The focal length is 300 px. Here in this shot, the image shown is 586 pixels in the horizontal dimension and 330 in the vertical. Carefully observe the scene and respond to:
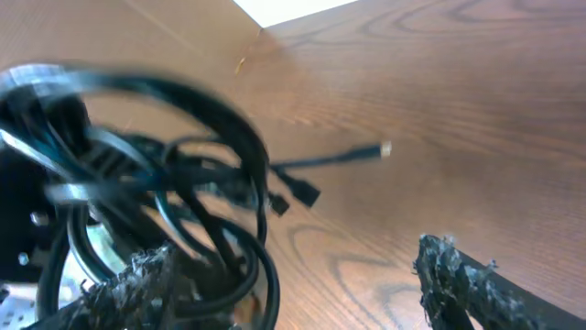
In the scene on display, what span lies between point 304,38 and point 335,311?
2.274 ft

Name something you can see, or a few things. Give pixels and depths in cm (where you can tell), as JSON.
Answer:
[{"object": "cables", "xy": [206, 183]}, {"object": "small plug", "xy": [385, 149], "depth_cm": 49.0}]

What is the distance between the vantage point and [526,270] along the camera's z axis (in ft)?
1.00

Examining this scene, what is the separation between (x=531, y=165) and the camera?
0.34m

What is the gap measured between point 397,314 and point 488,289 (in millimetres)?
361

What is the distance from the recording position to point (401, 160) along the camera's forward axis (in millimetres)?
461

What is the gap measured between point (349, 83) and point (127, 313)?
614 mm

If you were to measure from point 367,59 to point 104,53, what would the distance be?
71.3cm

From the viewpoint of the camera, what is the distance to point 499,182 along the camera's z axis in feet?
1.17

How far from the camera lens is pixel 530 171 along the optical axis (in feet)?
1.11

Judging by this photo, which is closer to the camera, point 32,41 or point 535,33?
point 535,33

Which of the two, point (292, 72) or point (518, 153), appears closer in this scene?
point (518, 153)

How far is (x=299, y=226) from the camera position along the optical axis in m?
0.55

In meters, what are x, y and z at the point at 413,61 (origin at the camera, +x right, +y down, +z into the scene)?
(0.219, -0.181, 0.527)

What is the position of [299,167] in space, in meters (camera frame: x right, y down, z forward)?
(0.020, 0.008, 0.619)

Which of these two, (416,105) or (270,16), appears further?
(270,16)

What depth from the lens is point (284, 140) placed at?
69.4cm

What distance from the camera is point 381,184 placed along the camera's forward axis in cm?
46.7
